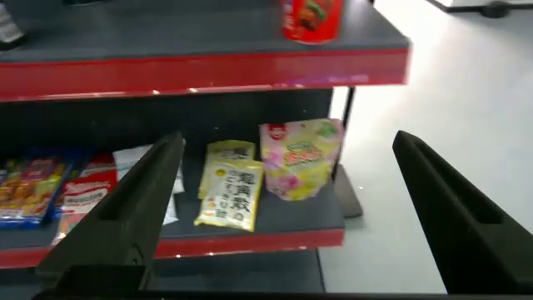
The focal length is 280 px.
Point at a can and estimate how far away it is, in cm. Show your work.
Position in the image: (311, 16)
Opposite edges: (283, 22), (340, 22)
Apparent span = 340 − 283 = 57 px
Real span ≈ 6.2 cm
Depth = focal length × real span / apparent span = 280 × 6.2 / 57 = 30.5 cm
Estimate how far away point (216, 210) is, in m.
0.622
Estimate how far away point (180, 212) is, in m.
0.639
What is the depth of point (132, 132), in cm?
75.7
